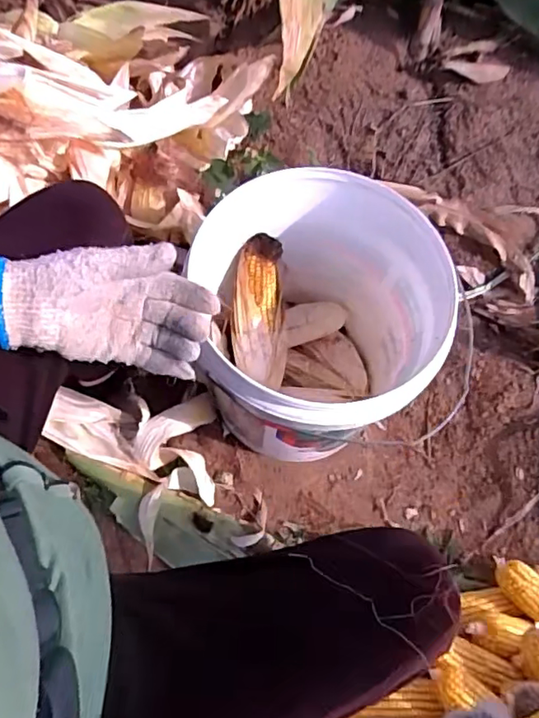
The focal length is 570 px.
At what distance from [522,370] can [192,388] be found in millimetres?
535

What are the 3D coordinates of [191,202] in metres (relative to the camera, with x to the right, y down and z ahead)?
(-0.121, -0.243, 0.894)

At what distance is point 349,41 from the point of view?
3.475 ft

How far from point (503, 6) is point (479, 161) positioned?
348 mm

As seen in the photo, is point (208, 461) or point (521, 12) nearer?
point (208, 461)

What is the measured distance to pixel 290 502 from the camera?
0.891 metres

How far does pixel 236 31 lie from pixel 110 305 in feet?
2.763

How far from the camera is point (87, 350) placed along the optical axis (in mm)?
468

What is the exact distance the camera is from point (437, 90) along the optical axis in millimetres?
1056

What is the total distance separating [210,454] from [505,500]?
477 millimetres

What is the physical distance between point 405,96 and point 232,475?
2.455 ft

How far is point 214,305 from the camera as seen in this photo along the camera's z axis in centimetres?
48.6

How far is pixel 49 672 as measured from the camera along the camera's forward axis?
11.91 inches

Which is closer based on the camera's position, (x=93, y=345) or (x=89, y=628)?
(x=89, y=628)

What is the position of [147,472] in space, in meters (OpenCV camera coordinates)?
(-0.184, 0.170, 0.864)

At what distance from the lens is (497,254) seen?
1.029m

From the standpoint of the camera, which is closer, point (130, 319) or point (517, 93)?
point (130, 319)

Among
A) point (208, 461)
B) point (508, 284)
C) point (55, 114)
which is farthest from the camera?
point (508, 284)

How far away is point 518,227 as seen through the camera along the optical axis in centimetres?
105.7

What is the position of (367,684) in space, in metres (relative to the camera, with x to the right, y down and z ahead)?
(0.068, 0.227, 0.400)

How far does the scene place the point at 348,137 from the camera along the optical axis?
105.9 centimetres

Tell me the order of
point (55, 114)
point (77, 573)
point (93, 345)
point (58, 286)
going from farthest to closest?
point (55, 114) > point (93, 345) > point (58, 286) > point (77, 573)

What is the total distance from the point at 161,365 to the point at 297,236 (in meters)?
0.409
